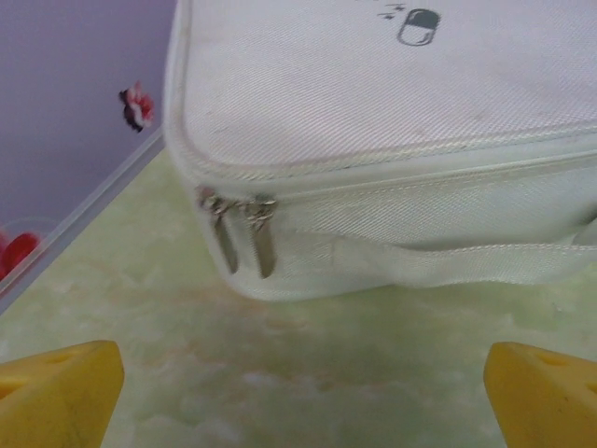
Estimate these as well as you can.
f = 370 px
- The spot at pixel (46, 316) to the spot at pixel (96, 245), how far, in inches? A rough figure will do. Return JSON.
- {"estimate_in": 2}
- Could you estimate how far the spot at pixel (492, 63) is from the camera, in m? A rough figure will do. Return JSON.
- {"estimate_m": 0.16}
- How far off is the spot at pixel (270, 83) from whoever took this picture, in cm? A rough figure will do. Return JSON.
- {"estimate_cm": 15}
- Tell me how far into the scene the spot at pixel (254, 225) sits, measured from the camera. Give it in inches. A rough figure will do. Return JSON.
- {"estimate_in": 5}
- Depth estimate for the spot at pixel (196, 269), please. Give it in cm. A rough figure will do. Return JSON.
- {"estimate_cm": 21}
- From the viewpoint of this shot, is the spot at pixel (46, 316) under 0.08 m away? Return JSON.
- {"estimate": false}
